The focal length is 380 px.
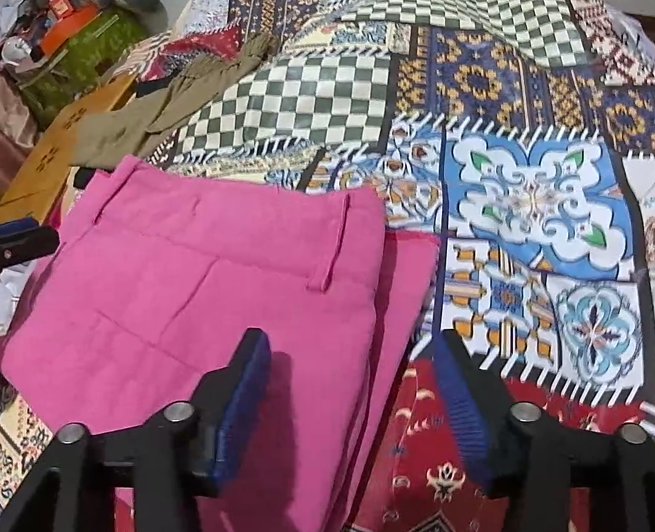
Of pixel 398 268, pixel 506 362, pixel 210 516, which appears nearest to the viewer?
pixel 210 516

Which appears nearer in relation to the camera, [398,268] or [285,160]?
[398,268]

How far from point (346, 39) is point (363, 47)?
0.02 metres

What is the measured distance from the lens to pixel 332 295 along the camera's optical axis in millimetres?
152

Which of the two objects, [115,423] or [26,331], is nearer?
[115,423]

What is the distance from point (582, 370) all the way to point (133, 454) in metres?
0.20

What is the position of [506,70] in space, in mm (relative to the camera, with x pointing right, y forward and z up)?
(155, 274, 169)

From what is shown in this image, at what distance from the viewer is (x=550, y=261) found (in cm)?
19.5

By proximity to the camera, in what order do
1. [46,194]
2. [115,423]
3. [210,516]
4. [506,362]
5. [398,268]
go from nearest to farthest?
[210,516], [115,423], [506,362], [398,268], [46,194]

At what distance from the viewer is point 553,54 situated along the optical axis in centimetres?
29.7

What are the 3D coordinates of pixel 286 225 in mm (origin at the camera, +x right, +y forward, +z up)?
(-19, 175, 18)

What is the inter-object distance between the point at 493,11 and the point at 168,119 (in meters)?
0.42

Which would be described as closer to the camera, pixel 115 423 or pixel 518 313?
pixel 115 423

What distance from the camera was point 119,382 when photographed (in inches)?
5.47

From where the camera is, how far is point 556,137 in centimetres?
24.5

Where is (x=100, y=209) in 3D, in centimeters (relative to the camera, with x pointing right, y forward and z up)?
(-14.7, 21.3, 3.5)

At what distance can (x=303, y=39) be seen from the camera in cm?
32.1

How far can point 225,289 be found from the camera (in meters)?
0.16

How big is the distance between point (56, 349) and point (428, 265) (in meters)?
0.19

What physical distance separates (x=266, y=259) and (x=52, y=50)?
1686 millimetres

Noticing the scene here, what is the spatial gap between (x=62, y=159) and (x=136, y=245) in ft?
2.19

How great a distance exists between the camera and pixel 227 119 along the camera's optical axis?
31.4cm

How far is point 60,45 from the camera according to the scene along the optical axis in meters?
1.06
